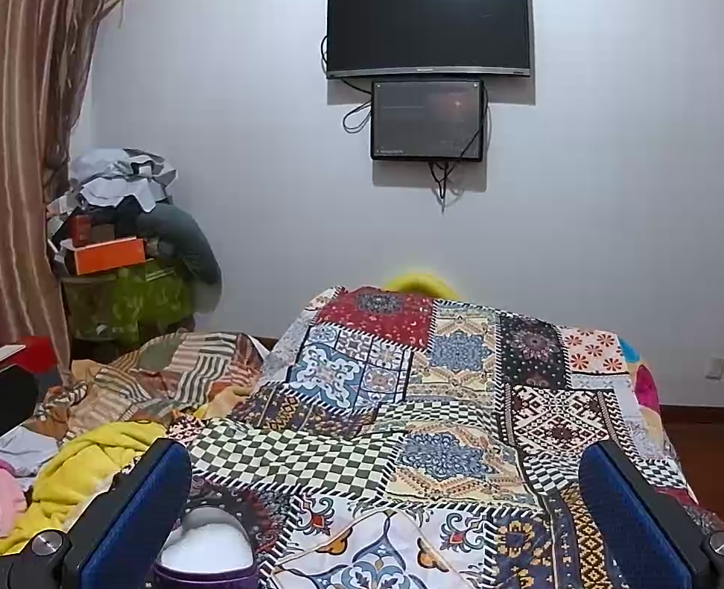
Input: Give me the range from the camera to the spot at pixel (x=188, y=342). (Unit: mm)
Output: About 1315 mm
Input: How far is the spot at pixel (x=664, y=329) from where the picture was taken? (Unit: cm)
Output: About 148.3 cm
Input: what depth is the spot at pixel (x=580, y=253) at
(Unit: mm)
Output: About 1522 mm
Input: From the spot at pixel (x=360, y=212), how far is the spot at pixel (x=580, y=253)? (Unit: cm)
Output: About 83.1 cm
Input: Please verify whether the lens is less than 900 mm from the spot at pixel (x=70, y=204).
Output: No
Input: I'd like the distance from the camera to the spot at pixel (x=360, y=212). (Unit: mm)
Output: About 1725 mm
